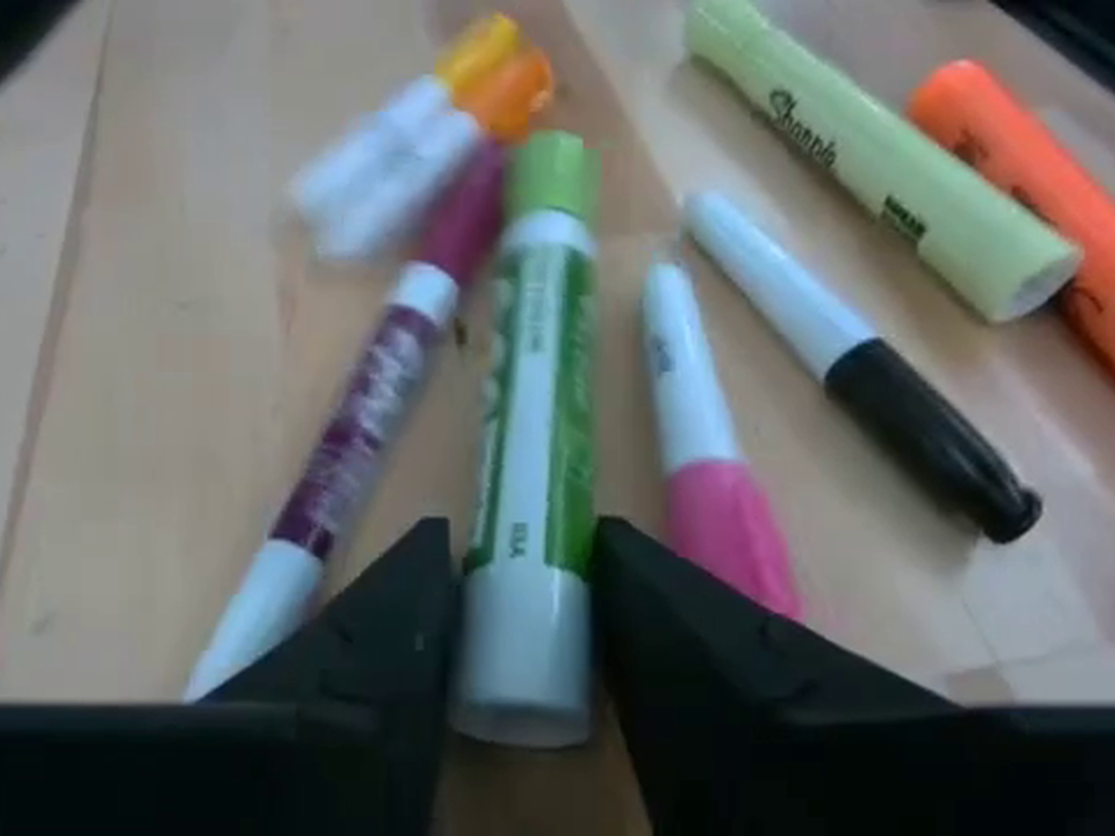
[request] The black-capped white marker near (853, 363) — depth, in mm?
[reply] 129mm, roughly.
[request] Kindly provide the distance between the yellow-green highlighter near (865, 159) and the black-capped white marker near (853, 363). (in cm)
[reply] I get 6.3cm.
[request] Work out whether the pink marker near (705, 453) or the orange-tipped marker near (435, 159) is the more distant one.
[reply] I think the orange-tipped marker.
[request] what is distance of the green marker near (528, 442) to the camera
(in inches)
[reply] 4.1in or so.
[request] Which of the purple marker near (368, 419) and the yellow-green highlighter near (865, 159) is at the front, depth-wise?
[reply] The purple marker is nearer the lens.
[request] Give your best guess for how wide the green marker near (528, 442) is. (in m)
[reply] Maybe 0.017m.
